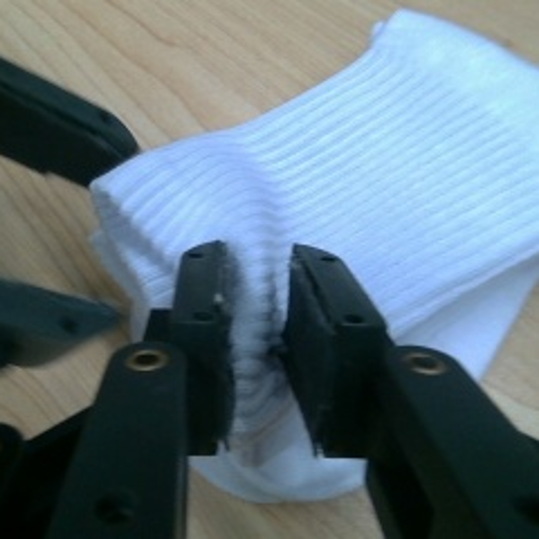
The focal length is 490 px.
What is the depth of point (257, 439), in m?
0.091
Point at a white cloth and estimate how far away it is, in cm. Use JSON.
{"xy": [457, 165], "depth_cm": 10.8}
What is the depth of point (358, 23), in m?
0.191
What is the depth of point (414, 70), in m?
0.136
